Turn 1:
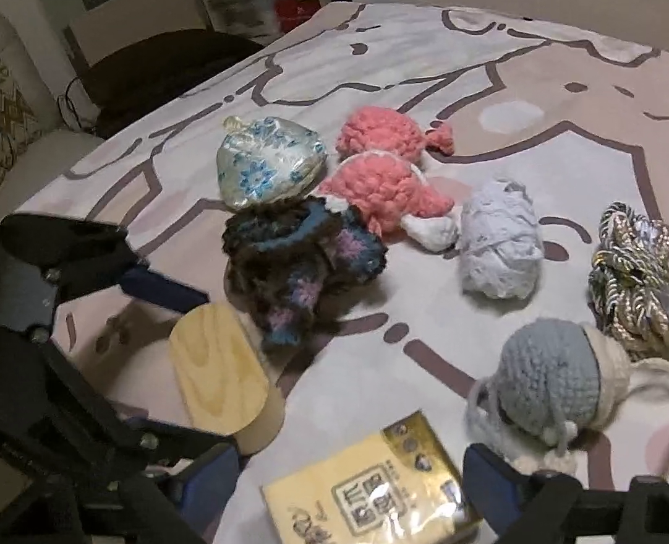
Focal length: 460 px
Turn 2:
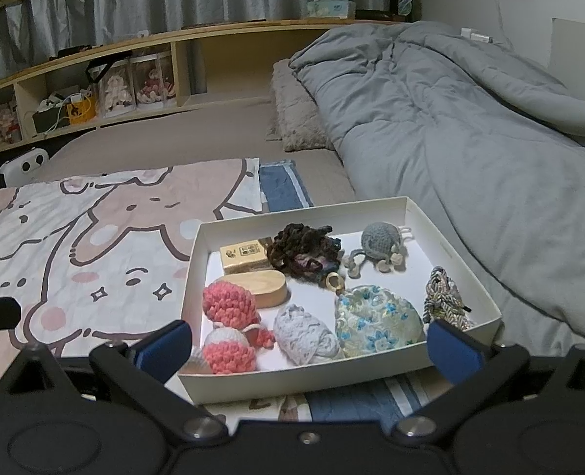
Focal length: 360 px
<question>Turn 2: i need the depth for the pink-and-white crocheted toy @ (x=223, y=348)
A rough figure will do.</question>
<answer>0.32 m</answer>
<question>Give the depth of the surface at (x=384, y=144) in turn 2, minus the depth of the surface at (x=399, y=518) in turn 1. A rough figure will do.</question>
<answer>0.50 m</answer>
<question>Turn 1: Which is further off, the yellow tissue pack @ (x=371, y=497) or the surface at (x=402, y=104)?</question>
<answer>The surface at (x=402, y=104)</answer>
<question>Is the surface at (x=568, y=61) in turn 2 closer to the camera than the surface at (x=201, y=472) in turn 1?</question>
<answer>Nope</answer>
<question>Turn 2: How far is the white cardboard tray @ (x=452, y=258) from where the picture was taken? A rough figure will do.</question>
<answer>0.41 m</answer>
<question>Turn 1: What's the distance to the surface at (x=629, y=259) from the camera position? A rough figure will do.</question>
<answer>0.20 m</answer>
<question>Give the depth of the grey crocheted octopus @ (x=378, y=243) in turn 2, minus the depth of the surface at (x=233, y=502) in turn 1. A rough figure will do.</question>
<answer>0.27 m</answer>
